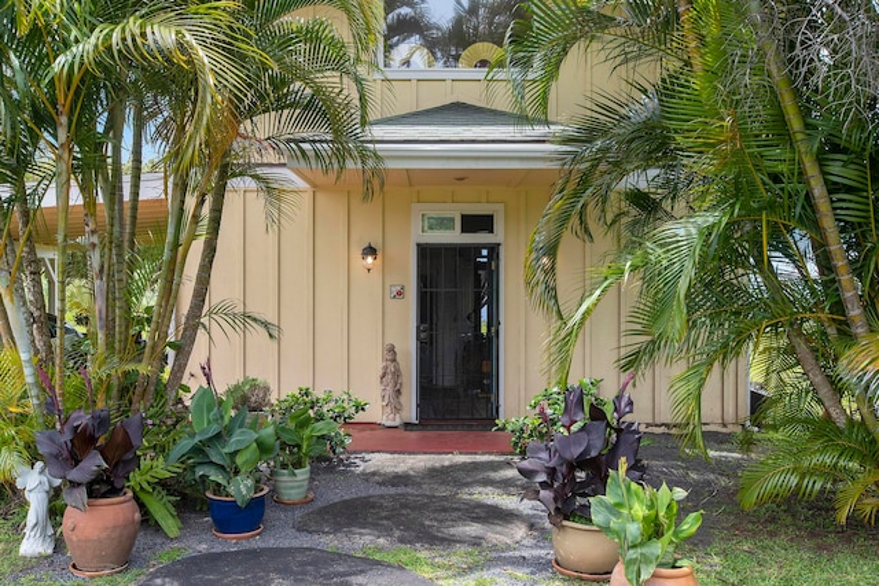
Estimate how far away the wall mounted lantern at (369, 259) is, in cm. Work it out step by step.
Edges: (369, 242), (368, 272)
Physical size: about 37.4 cm
Size in the image = sqrt((369 - 368)^2 + (272 - 242)^2) = 30 px
Focal length: about 620 px
Distance = focal length * physical size / size in the image = 620 * 37.4 / 30 = 772.9 cm
